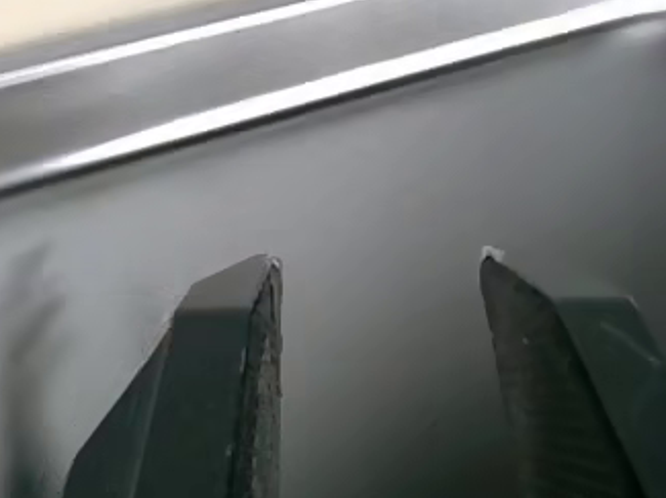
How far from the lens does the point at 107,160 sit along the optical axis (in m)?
0.198

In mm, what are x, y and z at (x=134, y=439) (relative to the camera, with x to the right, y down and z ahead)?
(-16, 15, 65)

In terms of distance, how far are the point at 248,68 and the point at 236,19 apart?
0.015 meters

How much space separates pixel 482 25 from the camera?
23.7 cm

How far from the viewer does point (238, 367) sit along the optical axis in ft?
0.233

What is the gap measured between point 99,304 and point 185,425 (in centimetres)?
12.0

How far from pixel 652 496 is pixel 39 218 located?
16.0 cm

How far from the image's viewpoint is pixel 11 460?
0.154 meters

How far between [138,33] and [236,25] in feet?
0.090

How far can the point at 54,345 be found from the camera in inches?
6.76

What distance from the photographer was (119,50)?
8.37 inches

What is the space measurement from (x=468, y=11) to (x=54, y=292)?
0.463ft

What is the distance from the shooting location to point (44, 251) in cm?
18.5

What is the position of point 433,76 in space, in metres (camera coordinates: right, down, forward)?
(0.029, -0.050, 0.233)

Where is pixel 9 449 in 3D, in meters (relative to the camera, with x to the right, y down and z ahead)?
(-0.063, 0.039, 0.156)

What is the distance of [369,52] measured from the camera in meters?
0.224

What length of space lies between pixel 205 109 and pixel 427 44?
0.226ft

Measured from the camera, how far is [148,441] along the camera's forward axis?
6.5cm
